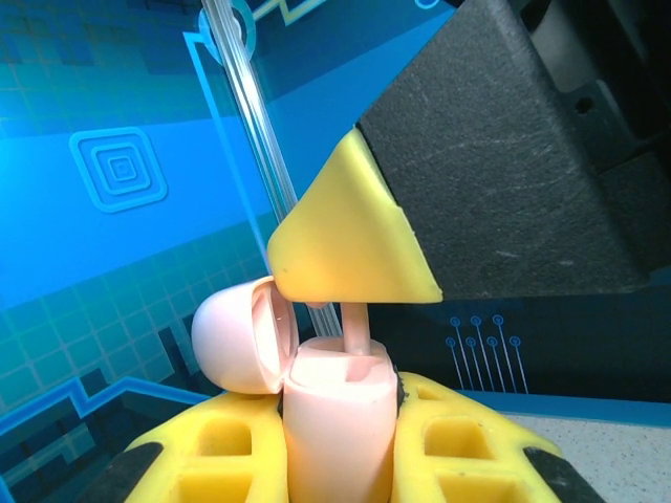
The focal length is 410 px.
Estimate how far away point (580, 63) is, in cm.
7.5
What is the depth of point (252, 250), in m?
0.750
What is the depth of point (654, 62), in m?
0.068
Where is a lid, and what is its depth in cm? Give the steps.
Pixel: (245, 327)
Opposite edges: (231, 288), (261, 393)
Size in pixels = √((261 − 231)² + (393 − 288)²) = 109 px
True size ≈ 1.9 cm
Distance = focal length × true size ÷ size in pixels = 410 × 1.9 ÷ 109 = 7.1 cm
